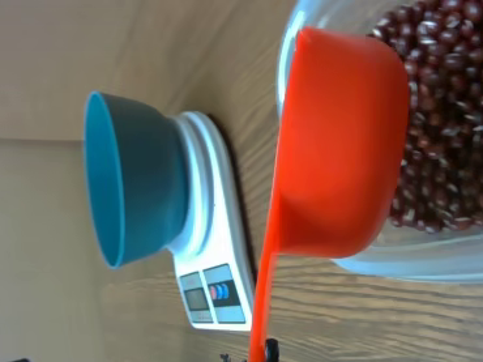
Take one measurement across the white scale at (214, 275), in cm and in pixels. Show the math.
Real size ≈ 21.0 cm
Edges: (182, 114), (224, 330)
Size in the image = √((224 − 182)² + (330 − 114)²) = 220 px
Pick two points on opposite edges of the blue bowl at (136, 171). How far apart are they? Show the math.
Real size ≈ 13.7 cm
Edges: (126, 99), (146, 255)
Size in the image = √((146 − 126)² + (255 − 99)²) = 157 px
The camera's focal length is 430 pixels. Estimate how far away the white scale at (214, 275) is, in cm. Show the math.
Depth = focal length × real size / size in the image = 430 × 21.0 / 220 = 41.0 cm
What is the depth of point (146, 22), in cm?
56.9
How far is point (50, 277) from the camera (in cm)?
106.0
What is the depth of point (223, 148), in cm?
37.9
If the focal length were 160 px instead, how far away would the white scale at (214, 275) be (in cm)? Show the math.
Depth = focal length × real size / size in the image = 160 × 21.0 / 220 = 15.3 cm
